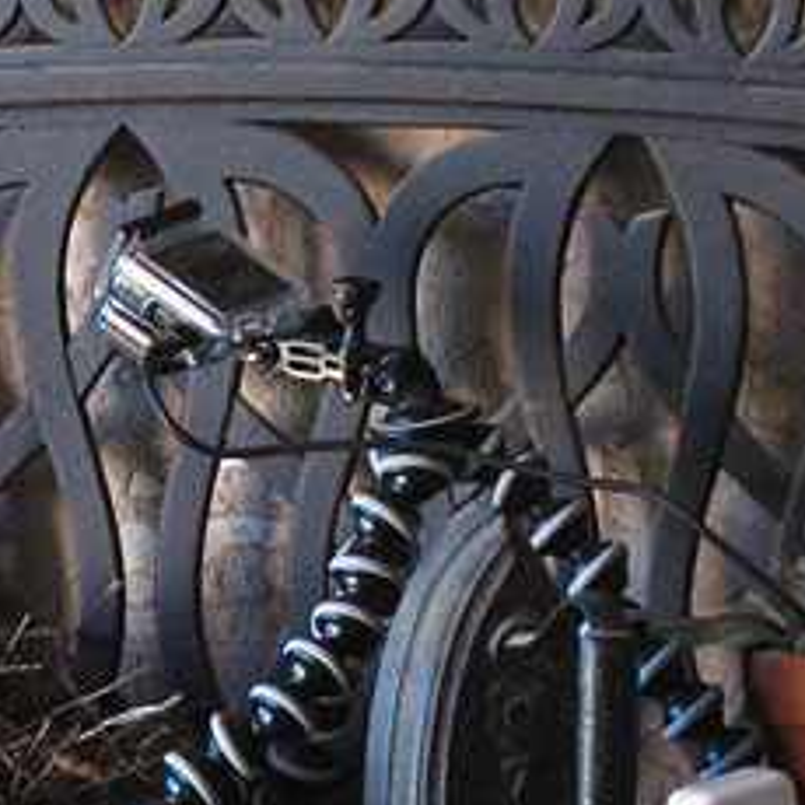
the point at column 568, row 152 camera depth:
5.1 ft
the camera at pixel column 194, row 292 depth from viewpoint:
4.9 ft
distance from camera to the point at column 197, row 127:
5.1 ft
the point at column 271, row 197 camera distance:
5.2 ft
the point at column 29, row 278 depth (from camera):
5.2 ft
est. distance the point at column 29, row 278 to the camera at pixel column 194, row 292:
0.4 ft
